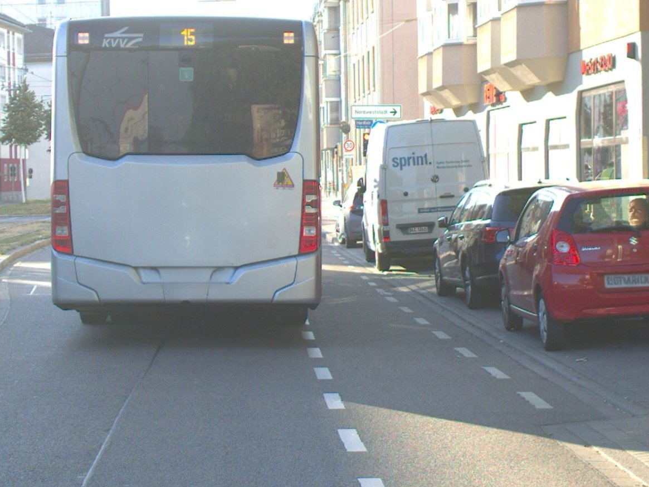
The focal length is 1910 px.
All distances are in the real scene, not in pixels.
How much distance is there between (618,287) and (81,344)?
16.7 feet

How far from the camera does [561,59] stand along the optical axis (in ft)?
135

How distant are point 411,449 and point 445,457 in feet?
1.21

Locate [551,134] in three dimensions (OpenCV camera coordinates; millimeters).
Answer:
(5386, -2580, 45495)

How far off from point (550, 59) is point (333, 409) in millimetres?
29049

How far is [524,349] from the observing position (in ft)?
58.2

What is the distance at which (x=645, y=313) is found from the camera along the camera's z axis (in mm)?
16668

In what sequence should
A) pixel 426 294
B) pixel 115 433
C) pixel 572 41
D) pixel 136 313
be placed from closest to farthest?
pixel 115 433 < pixel 136 313 < pixel 426 294 < pixel 572 41

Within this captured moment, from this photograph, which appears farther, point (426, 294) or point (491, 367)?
point (426, 294)

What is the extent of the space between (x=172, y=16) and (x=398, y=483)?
8.41 meters

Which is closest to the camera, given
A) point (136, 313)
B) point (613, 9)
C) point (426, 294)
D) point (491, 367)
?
point (491, 367)

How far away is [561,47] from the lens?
4101 cm

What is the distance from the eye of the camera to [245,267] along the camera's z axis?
1727cm

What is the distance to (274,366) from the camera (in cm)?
1592

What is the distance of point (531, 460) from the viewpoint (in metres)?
10.7

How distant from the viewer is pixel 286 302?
56.9 ft

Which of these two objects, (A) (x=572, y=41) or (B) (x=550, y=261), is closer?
(B) (x=550, y=261)

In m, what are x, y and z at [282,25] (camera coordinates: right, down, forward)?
(-0.38, -1.97, 17.36)

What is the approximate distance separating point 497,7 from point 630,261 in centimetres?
3079

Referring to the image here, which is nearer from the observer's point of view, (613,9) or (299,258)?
(299,258)

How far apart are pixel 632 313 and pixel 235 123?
3.89 m

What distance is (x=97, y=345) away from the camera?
711 inches

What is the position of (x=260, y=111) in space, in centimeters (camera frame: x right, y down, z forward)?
(-58, -119, 1728)
